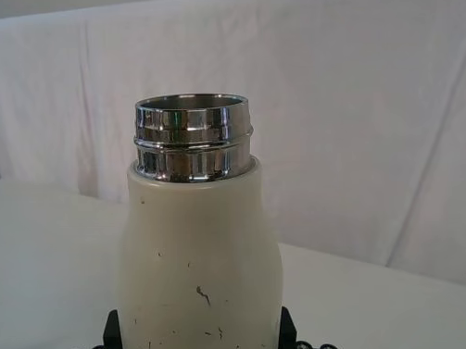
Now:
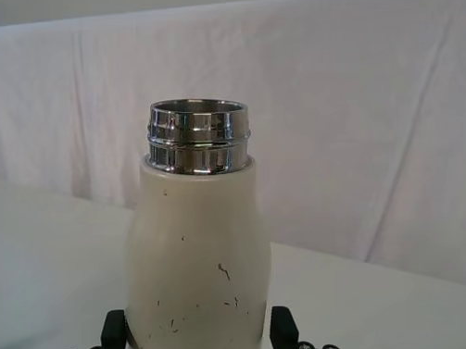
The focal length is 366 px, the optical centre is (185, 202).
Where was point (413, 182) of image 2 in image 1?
[441, 182]
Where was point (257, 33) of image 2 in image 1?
[272, 22]
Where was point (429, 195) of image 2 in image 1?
[458, 197]
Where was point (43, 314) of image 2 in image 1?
[45, 321]
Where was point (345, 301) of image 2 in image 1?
[366, 310]
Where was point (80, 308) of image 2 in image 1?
[84, 316]
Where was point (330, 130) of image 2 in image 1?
[350, 126]
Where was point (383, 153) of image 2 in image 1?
[407, 150]
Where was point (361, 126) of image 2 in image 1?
[384, 122]
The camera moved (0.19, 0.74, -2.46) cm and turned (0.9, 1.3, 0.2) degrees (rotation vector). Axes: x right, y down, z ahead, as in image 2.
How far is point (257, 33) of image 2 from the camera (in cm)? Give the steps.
In image 1: (272, 22)
Lens distortion: small
Without the rotation = (272, 22) rotated by (-0.9, -1.3, -0.2) degrees = (262, 30)
Parallax in x = 262 − 257 = 5 px, too small to triangulate
Estimated depth ≈ 47.9 cm
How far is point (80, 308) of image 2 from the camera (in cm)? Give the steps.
In image 1: (84, 316)
Lens distortion: small
Without the rotation = (84, 316) rotated by (-0.9, -1.3, -0.2) degrees = (75, 323)
Parallax in y = 323 − 308 = 15 px
Pixels from centre = 323 − 202 = 121 px
Depth = (focal length × move down − pixels from centre × move ahead) ÷ parallax = (366 × 0.74 − 121 × (-2.46)) ÷ 15 = (270.84 − (-297.66)) ÷ 15 = 568.5 ÷ 15 = 37.9 cm
